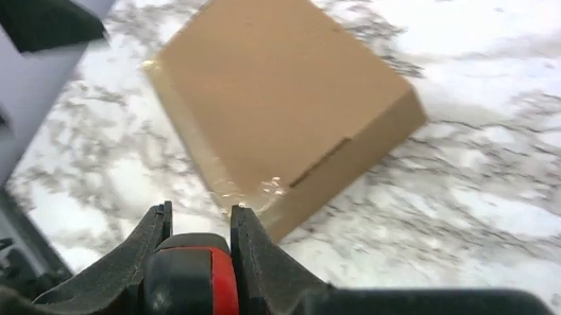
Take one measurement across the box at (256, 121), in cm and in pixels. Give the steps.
Physical size ~ 17.9 cm
Edge pixels: (203, 175), (346, 32)
Size in the image = sqrt((346 - 203)**2 + (175 - 32)**2) = 202 px
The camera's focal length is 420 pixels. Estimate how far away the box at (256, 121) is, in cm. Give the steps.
Depth = focal length * physical size / size in the image = 420 * 17.9 / 202 = 37.2 cm
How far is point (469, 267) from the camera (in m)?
0.300
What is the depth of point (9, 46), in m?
0.691
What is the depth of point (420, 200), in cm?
33.6
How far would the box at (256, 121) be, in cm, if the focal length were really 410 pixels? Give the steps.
Depth = focal length * physical size / size in the image = 410 * 17.9 / 202 = 36.3 cm
